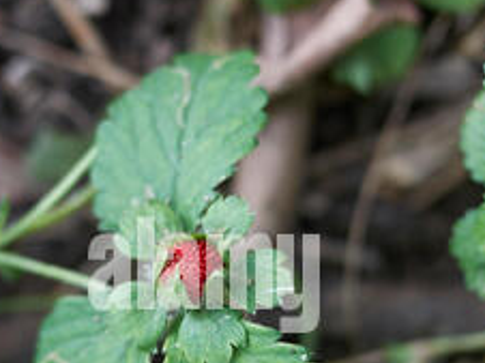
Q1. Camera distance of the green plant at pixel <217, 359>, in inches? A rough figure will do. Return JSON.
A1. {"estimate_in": 8}

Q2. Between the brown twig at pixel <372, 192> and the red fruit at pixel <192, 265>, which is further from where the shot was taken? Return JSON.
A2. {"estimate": "brown twig"}

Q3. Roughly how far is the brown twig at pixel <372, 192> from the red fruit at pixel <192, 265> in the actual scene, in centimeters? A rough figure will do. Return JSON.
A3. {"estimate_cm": 11}

